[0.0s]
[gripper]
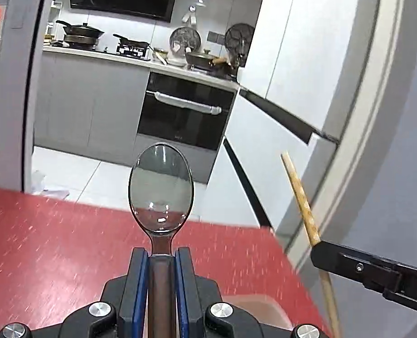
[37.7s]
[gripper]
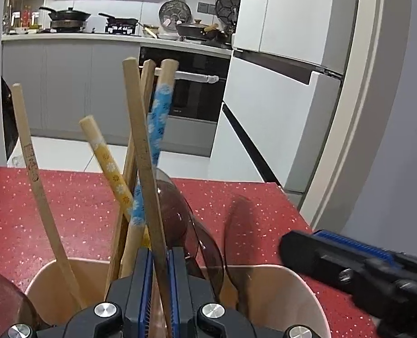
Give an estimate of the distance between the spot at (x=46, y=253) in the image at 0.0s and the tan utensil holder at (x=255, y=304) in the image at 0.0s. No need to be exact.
322 mm
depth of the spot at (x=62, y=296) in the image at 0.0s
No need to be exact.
314 mm
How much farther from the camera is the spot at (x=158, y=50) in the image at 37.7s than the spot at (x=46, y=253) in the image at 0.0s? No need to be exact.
1299 mm
